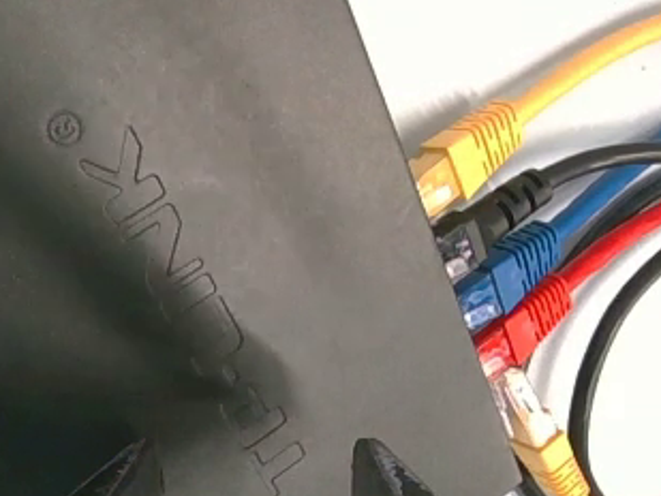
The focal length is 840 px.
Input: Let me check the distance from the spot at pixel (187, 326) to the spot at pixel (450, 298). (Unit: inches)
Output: Approximately 2.3 inches
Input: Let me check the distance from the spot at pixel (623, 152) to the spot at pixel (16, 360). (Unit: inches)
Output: Approximately 5.9 inches
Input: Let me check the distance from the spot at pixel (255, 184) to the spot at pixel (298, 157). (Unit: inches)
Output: Approximately 0.4 inches
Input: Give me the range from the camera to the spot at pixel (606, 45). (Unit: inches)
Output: Approximately 8.1 inches
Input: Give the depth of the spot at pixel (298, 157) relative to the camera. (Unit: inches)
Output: Approximately 5.9 inches
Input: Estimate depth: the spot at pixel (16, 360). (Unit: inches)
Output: Approximately 5.1 inches
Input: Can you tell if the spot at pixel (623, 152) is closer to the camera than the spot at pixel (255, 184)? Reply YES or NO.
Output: NO
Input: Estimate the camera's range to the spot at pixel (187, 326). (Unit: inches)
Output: Approximately 5.7 inches
